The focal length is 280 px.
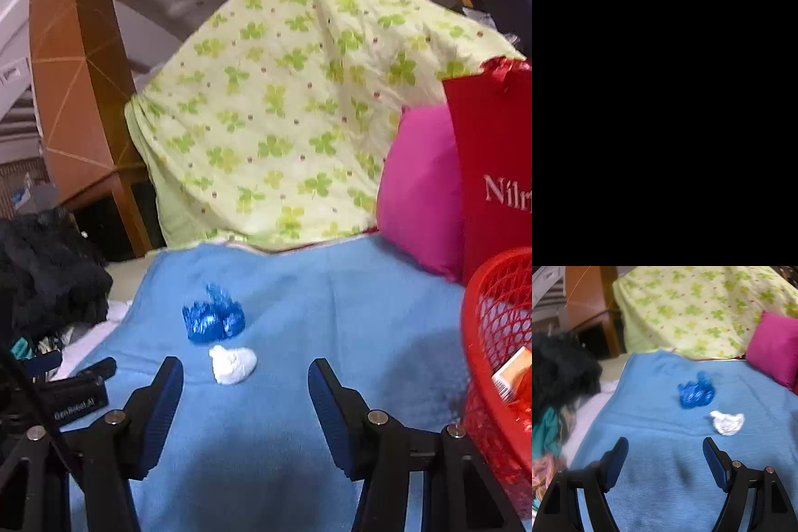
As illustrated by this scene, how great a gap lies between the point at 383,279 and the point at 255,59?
1.001 meters

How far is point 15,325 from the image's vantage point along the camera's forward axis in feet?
1.581

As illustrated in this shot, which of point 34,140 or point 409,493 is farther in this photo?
point 34,140

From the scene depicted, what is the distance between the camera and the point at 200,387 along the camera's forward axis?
362 mm

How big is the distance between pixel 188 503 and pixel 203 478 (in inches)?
1.30

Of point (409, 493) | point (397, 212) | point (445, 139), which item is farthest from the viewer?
point (397, 212)

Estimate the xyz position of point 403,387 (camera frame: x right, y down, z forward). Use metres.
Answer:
(0.154, 0.129, 0.262)

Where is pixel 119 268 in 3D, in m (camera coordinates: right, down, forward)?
(-0.545, 0.003, 0.958)

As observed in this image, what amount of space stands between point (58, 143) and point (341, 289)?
1329 millimetres

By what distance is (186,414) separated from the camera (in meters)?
0.312

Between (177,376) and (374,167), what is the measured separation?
0.975 metres

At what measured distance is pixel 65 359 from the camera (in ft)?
1.770

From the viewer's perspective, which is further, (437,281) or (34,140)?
(34,140)

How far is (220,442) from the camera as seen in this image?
25.8 centimetres

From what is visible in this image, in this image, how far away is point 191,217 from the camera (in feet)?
3.852

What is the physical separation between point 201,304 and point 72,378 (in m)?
0.300

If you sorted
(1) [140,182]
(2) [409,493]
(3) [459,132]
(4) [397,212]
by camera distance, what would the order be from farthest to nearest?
1. (1) [140,182]
2. (4) [397,212]
3. (3) [459,132]
4. (2) [409,493]

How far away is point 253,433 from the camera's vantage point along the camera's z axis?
0.857ft

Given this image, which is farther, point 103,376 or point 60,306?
point 60,306

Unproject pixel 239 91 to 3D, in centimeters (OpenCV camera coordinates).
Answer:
(-9.3, -71.2, 98.2)

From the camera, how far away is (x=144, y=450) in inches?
2.42

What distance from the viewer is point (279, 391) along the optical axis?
0.315m

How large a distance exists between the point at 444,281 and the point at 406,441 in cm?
46.0
